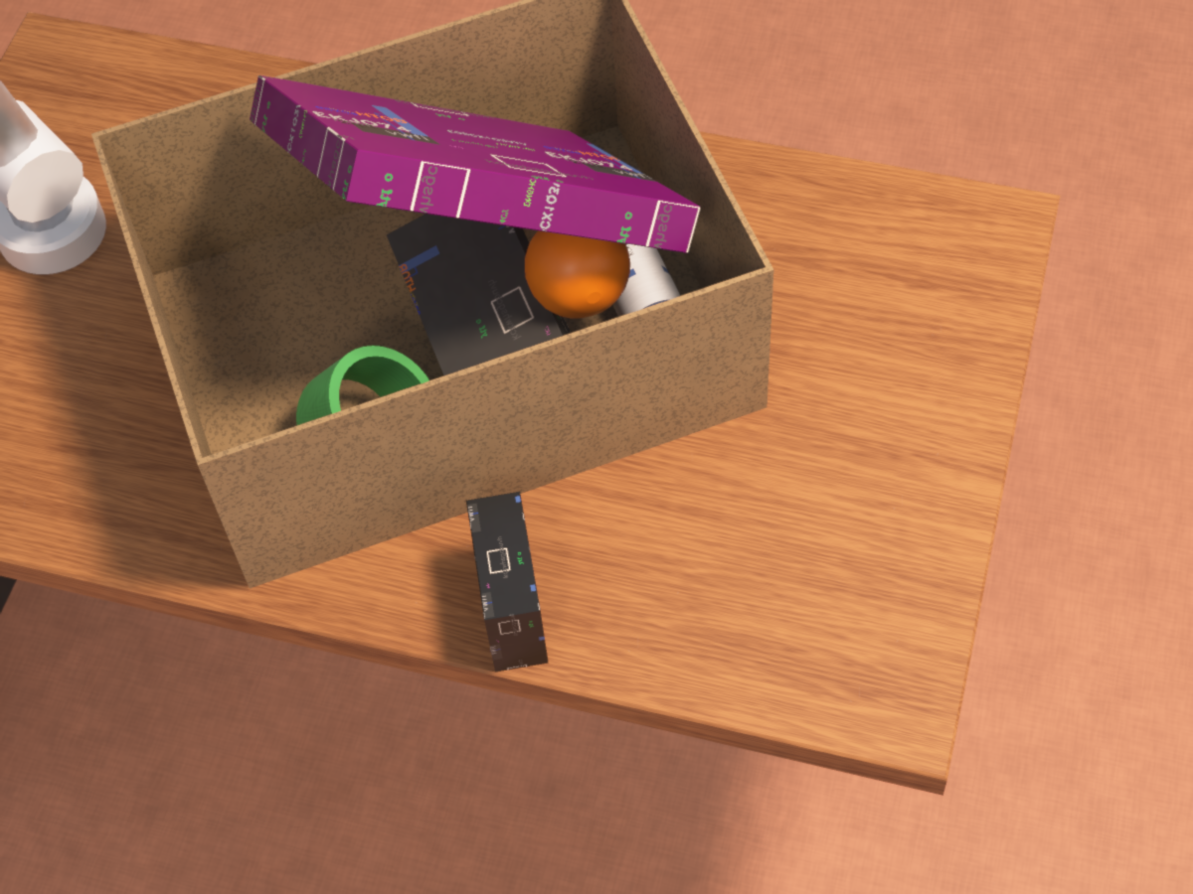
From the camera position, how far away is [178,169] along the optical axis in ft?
4.834

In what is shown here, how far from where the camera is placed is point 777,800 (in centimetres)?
209.1

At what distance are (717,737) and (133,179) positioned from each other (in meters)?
0.591

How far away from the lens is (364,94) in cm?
142.6

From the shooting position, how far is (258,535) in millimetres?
1360

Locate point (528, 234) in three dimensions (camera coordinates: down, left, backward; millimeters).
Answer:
(-167, 54, -1563)

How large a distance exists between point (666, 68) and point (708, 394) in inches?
51.25

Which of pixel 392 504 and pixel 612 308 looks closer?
pixel 392 504

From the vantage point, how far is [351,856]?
208.0 centimetres

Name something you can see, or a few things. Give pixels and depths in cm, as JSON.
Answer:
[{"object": "box", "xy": [468, 166], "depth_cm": 125.9}]

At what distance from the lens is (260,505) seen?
133.0cm

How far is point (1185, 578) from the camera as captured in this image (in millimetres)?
2206

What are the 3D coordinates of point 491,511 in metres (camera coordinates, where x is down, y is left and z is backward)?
(0.043, 0.071, -1.341)

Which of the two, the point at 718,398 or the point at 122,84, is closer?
the point at 718,398

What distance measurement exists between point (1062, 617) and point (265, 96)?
1183 millimetres

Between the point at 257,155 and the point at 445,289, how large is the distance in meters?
0.182

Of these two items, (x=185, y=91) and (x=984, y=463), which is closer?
(x=984, y=463)

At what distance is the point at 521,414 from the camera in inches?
53.43
